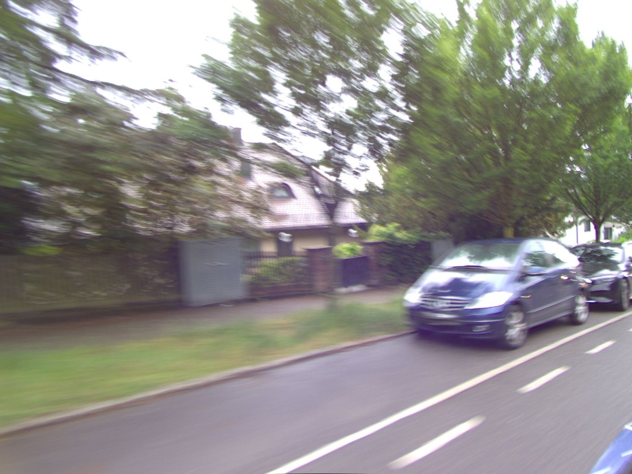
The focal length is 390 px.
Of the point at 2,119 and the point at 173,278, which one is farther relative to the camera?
the point at 173,278

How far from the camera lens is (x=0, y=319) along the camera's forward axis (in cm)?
698

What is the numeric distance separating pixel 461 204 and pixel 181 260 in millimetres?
8006

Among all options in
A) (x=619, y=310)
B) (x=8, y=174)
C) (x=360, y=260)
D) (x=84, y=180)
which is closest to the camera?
(x=8, y=174)

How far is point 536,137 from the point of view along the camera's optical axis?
32.7ft

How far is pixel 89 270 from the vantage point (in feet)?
25.9

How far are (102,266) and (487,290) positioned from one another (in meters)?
8.40

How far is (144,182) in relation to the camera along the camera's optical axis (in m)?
7.89

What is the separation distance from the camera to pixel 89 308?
7.83 metres

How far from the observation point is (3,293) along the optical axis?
23.1 feet

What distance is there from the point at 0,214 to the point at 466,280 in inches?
312

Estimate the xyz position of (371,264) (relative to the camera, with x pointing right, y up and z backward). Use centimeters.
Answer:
(178, -86, -1260)

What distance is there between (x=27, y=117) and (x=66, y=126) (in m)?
1.48

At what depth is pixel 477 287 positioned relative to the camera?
569 cm

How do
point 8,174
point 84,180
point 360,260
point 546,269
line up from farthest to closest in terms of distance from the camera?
point 360,260, point 84,180, point 8,174, point 546,269

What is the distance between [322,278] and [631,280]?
7.28 metres

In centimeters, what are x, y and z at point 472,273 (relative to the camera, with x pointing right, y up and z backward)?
(246, -54, -611)

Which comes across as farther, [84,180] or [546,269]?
[84,180]

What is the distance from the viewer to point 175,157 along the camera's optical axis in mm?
6874

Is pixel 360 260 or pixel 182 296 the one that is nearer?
pixel 182 296

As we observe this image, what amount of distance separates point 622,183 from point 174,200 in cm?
1500

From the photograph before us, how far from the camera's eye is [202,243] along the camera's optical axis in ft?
30.3

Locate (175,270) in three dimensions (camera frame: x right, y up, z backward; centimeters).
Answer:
(-317, -73, -889)
